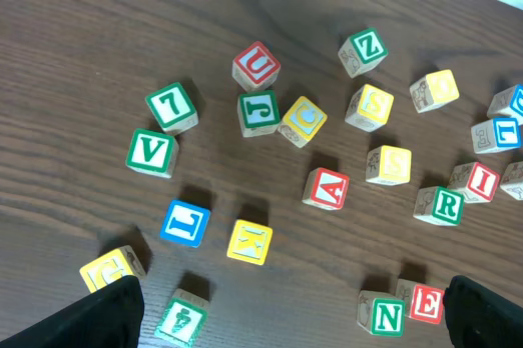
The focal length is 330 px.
**Determine whether the yellow block at (251, 235) is wider than 4 centimetres.**
No

**Using depth, how far is the yellow block at (251, 235) from the cube at (434, 89)? In cm, please. Round it. Say it as you would aloud.**
Twenty-two centimetres

**how far away is the cube at (434, 89) from the camera in this shot
In cm, please. Round it. Say it as you would aloud.**
Thirty-one centimetres

**I want to know how far the yellow block at (251, 235) is from the camera. In cm, please. Round it. Say it as you would aloud.**
Twenty-six centimetres

